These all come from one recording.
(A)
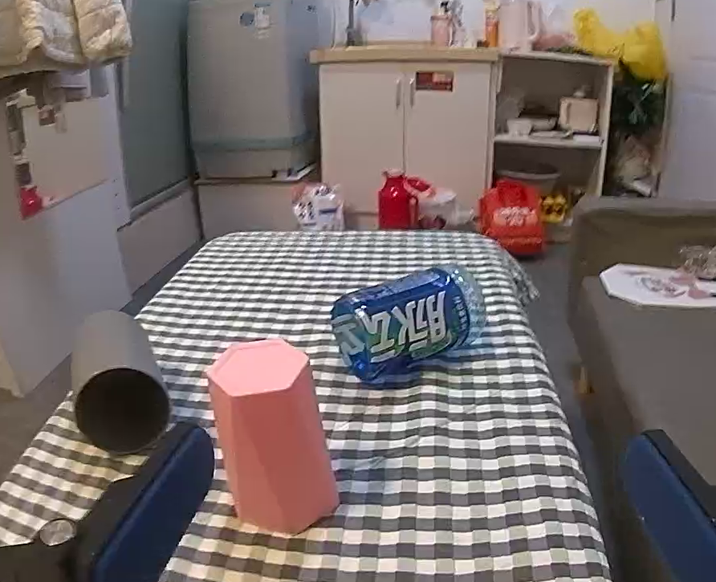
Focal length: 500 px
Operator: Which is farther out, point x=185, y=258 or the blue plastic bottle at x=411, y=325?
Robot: point x=185, y=258
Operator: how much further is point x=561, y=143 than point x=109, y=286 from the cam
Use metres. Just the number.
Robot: 0.29
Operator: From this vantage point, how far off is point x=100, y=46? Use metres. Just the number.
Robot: 1.01
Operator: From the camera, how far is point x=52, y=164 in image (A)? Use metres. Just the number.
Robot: 1.25
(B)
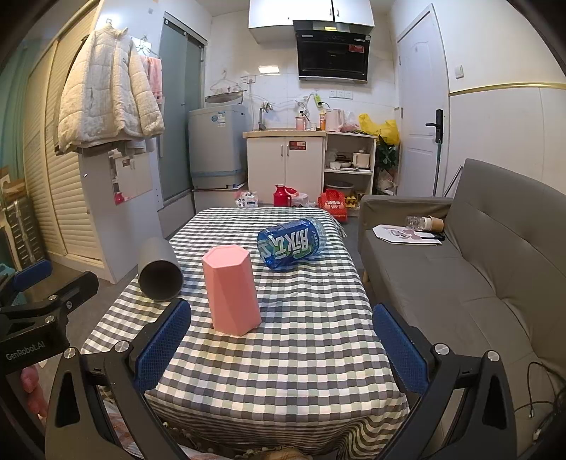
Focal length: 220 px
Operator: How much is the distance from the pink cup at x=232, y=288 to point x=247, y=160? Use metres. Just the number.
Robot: 1.92
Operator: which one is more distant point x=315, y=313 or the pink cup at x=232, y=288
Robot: point x=315, y=313
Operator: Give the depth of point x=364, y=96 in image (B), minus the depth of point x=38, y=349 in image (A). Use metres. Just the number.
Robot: 0.63
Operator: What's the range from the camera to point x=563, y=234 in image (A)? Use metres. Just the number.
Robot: 1.95
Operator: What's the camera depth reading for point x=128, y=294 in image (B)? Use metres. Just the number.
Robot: 0.29
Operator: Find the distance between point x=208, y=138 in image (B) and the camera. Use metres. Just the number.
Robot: 1.80
